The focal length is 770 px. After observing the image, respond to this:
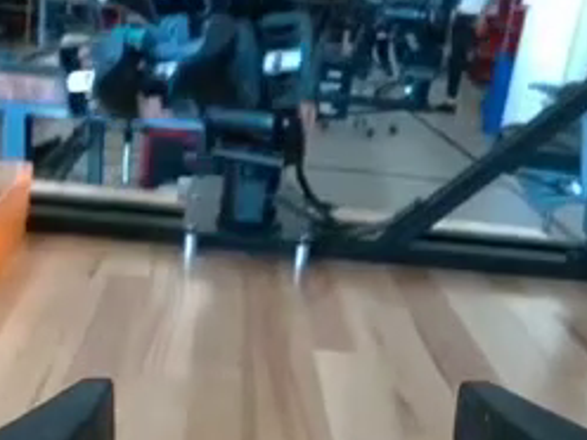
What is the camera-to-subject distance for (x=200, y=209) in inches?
29.61

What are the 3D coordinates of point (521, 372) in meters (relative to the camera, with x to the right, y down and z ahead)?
(0.163, 0.111, 0.559)

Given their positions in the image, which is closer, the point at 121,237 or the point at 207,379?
the point at 207,379

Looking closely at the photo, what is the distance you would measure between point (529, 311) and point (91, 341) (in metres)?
0.378

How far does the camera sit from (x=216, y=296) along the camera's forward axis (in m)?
0.624

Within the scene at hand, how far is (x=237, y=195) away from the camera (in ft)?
2.409

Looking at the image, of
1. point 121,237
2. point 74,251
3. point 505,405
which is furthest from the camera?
point 121,237

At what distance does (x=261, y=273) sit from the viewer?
0.686 metres

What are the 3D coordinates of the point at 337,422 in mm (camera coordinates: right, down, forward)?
(26, 123, 459)

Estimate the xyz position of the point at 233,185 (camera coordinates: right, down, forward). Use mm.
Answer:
(-59, -32, 735)

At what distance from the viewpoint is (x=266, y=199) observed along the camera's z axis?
2.413 feet

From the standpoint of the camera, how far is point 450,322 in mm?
631

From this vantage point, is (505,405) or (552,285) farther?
(552,285)

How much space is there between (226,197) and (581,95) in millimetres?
335

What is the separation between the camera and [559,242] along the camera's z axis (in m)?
0.809

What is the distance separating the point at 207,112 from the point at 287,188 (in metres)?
0.184

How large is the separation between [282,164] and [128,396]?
321 mm

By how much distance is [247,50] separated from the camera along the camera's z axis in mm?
569

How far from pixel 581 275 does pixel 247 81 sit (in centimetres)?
40.7

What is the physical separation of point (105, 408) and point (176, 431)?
34.9 cm

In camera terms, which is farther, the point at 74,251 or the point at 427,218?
the point at 427,218

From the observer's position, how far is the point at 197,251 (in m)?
0.721

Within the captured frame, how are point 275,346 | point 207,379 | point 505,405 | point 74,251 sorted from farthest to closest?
point 74,251, point 275,346, point 207,379, point 505,405
